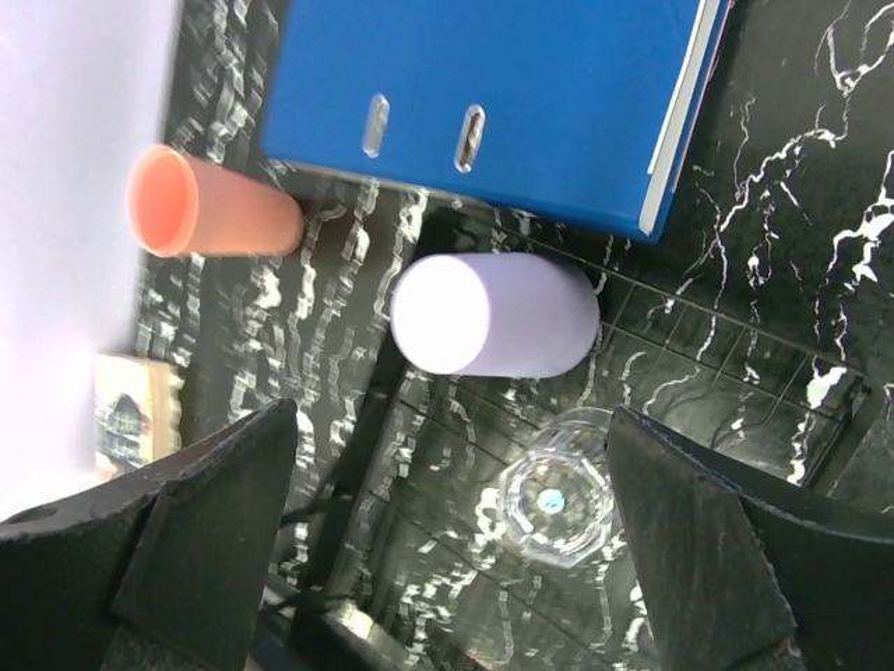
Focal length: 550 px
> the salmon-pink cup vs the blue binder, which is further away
The salmon-pink cup
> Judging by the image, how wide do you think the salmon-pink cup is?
7.3cm
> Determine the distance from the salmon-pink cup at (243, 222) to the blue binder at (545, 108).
28.0cm
